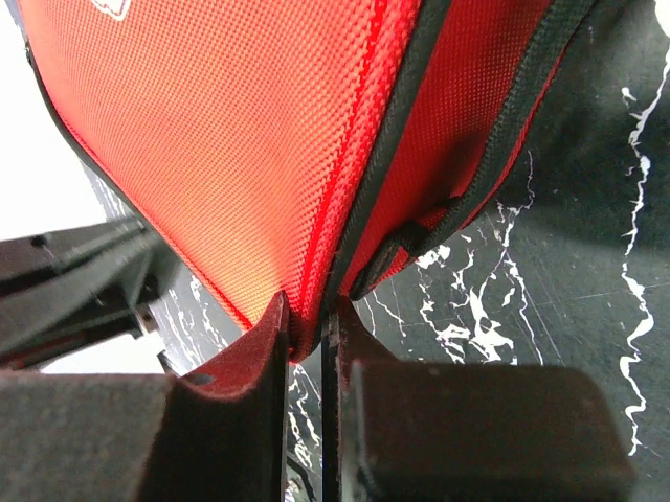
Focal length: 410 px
From where this photo was taken, how far away is the spot at 86,205? Tell me briefly.
Around 62.4 cm.
Report the depth difference of the spot at 107,133 with respect to the spot at 329,236. Tell me briefly.
Depth difference is 6.2 cm.
in the picture how much farther away the spot at 580,206 is than the spot at 250,179
Tell me briefly.
Around 2.7 cm, I think.
How much is the distance from the spot at 250,179 to the spot at 364,255? Tell me briefly.
Around 4.0 cm, point to point.
What's the distance to the spot at 424,93 from the camera position? Tell me briefly.
I'd say 9.5 cm.
camera to the spot at 364,255 distance pls
Tell me briefly.
Approximately 12.1 cm.
